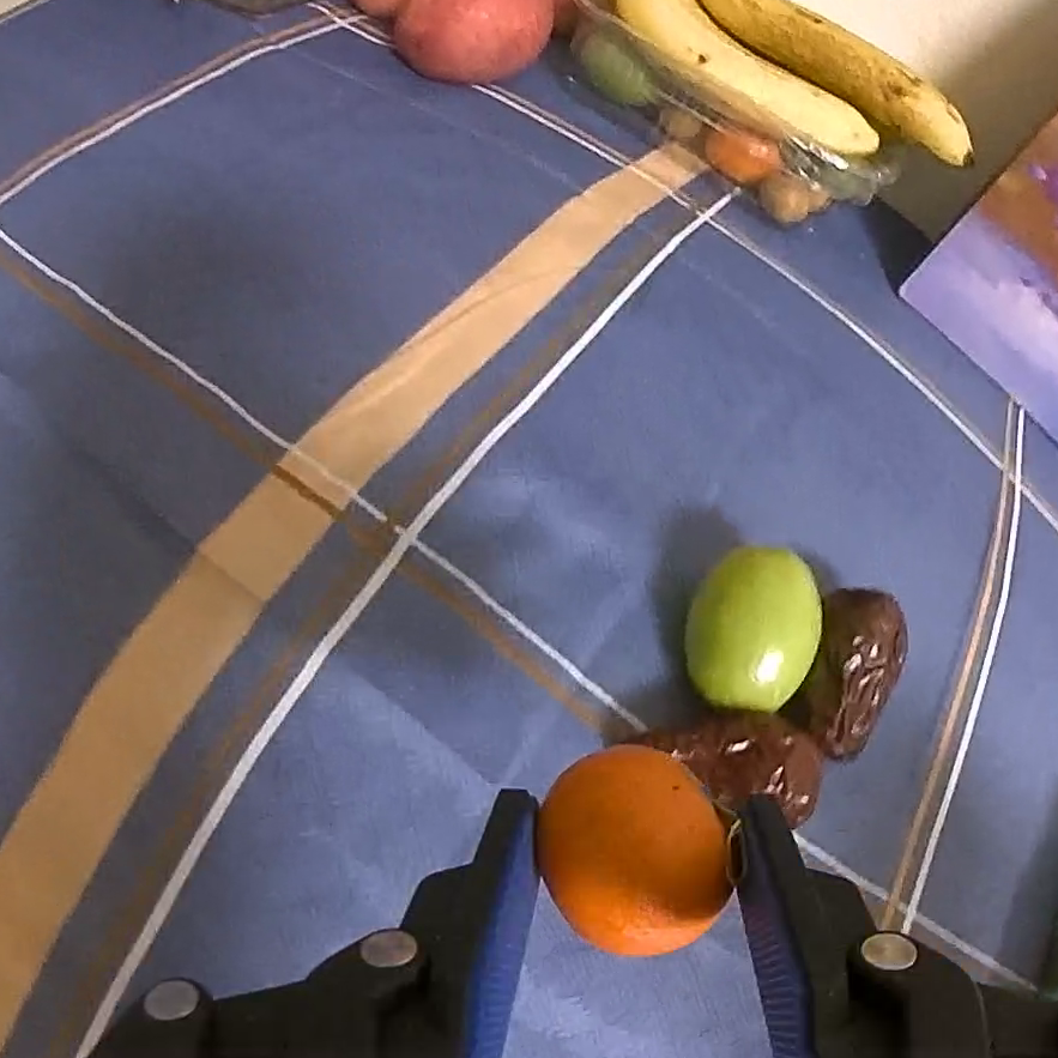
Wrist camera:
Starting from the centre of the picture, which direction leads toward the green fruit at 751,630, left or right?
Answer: Right
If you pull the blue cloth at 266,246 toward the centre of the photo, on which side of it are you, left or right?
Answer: Right
